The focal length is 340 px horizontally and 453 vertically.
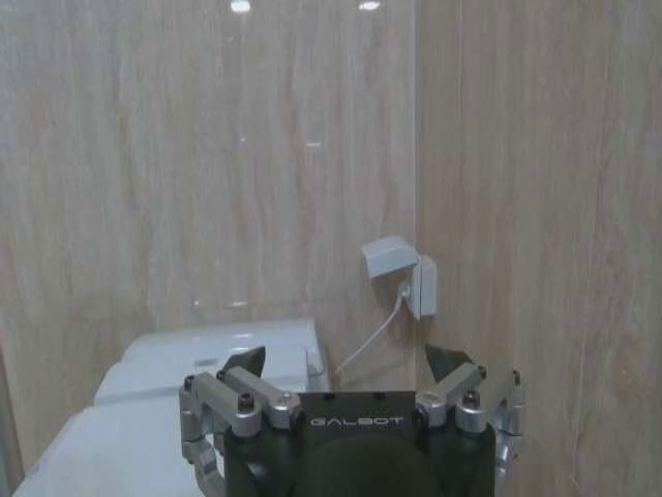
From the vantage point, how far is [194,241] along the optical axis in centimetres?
83.3

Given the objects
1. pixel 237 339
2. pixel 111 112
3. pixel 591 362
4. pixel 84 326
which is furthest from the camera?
pixel 84 326

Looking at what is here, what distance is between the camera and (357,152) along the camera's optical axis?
834 millimetres

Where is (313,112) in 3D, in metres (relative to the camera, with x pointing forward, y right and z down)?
(0.811, -0.049, -0.263)

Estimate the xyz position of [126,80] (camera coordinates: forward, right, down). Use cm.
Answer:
(77.2, -48.4, -30.9)

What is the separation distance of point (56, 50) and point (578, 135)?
101.9 centimetres

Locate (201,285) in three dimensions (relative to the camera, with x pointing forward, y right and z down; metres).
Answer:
(0.850, -0.339, 0.054)

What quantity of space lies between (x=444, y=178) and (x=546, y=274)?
0.310m

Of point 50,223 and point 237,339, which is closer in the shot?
point 237,339

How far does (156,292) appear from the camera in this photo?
2.767 ft

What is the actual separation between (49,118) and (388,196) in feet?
2.685

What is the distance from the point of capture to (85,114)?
2.545 feet

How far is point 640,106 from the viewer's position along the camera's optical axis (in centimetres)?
29.0

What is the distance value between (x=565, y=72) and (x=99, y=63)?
91.1 cm

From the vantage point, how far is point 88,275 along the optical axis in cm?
82.4

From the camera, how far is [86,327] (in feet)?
2.755

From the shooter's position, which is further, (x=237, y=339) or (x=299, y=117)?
(x=299, y=117)

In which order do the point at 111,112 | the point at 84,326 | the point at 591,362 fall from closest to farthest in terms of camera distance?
the point at 591,362 → the point at 111,112 → the point at 84,326

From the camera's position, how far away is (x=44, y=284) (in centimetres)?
81.9

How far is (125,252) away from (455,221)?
77.2cm

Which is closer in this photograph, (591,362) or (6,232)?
(591,362)

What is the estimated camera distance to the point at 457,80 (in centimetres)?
61.3

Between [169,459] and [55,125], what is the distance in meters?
0.677
